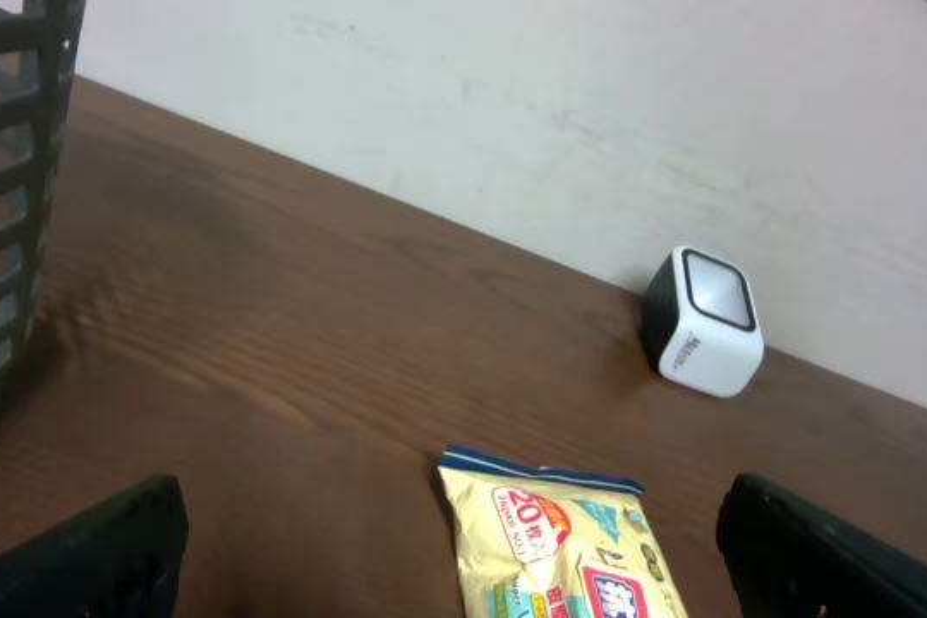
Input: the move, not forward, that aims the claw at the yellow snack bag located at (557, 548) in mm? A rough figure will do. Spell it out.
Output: Right: fifty-three millimetres, then down: one hundred forty-two millimetres.
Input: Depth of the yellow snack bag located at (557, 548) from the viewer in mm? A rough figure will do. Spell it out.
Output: Two hundred fifty-nine millimetres.
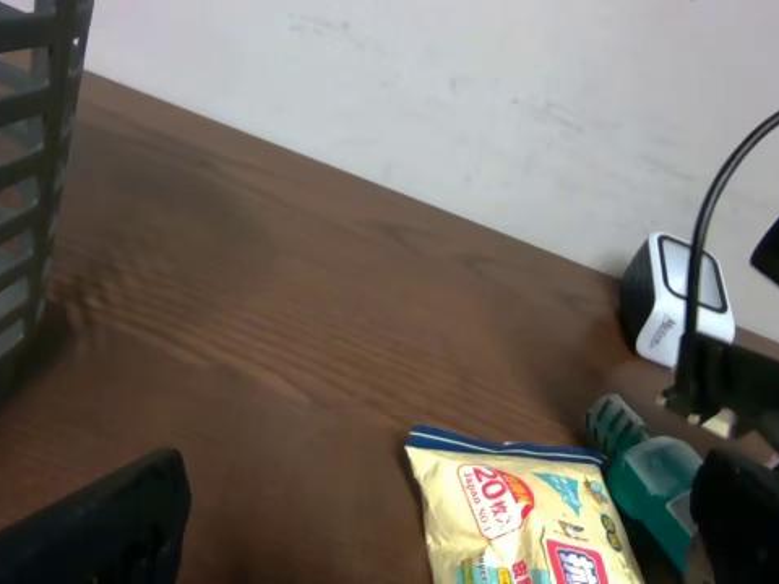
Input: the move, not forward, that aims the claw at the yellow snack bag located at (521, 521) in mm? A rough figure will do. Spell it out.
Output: Right: forty-four millimetres, then down: one hundred forty-one millimetres.
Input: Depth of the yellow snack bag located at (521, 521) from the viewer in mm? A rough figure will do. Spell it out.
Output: Two hundred fifty-six millimetres.
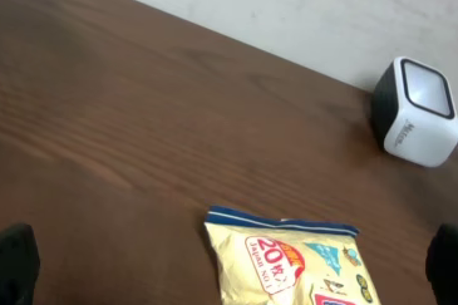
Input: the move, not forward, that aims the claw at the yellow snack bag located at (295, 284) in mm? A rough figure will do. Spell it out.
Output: Right: forty-three millimetres, then down: one hundred thirty-nine millimetres.
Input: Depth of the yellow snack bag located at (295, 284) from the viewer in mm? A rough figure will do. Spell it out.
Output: Two hundred fifty-two millimetres.
